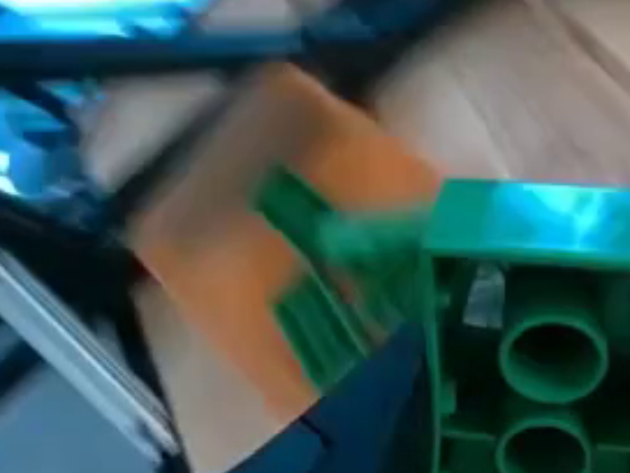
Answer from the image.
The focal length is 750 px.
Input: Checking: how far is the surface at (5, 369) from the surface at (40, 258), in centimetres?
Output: 11.6
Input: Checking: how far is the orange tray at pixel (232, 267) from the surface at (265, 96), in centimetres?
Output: 9.5
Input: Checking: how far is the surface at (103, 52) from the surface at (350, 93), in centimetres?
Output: 14.1
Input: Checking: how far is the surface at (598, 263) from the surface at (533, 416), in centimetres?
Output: 2.1
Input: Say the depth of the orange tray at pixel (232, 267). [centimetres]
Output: 42.9
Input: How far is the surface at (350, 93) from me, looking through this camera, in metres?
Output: 0.453
